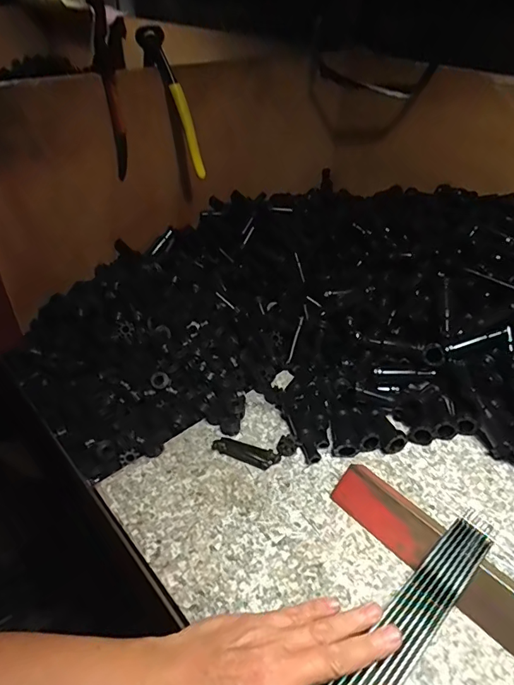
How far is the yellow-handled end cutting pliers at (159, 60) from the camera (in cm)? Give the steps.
Edge pixels: (148, 24), (201, 180)
True span parallel to the image plane ≈ 19.1 cm
Apparent span = √((201 - 148)² + (180 - 24)²) = 165 px
Focal length ≈ 460 px
Distance = focal length · true span / apparent span = 460 · 19.1 / 165 = 53.2 cm
